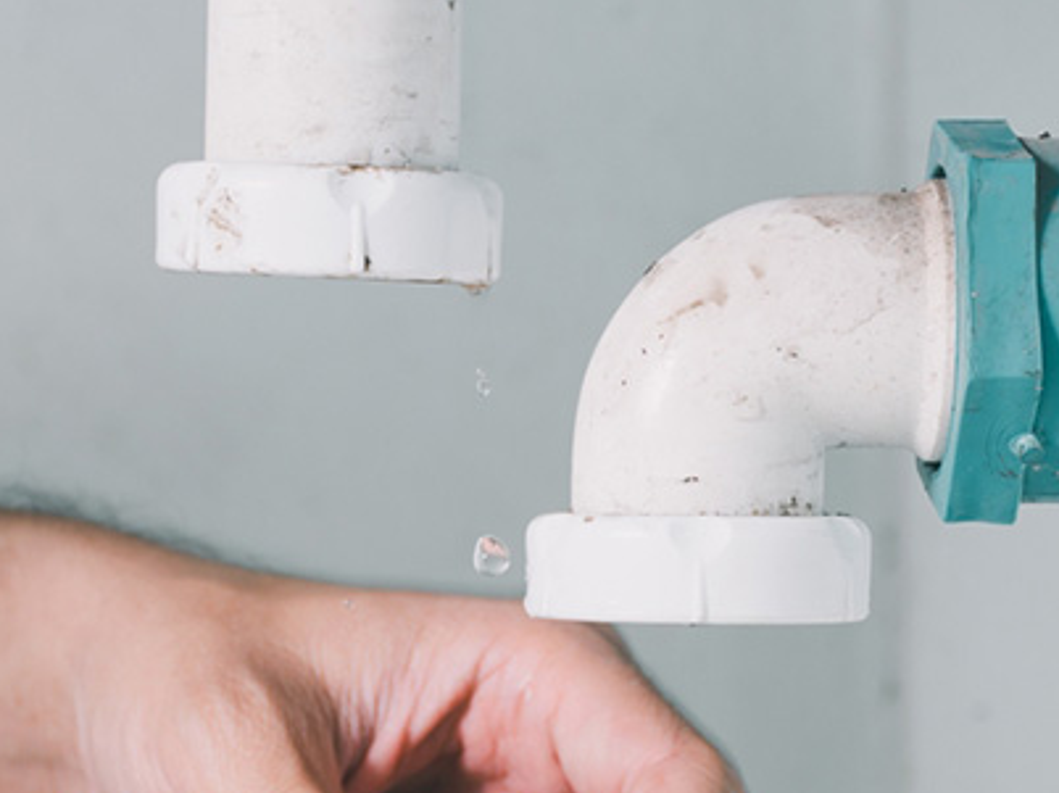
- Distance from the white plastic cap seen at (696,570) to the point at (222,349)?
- Roughly 32.3 centimeters
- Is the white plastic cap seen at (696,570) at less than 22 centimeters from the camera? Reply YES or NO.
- NO
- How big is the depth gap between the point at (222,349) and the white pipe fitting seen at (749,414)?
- Roughly 29.8 centimeters
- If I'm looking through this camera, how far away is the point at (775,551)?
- Roughly 44.9 centimeters
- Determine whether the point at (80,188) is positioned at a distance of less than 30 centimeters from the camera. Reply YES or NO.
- NO
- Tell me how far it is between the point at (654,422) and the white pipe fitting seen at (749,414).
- Roughly 1.5 centimeters
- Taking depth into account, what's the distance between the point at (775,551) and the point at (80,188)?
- Roughly 33.0 centimeters
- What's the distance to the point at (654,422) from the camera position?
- Roughly 45.2 centimeters
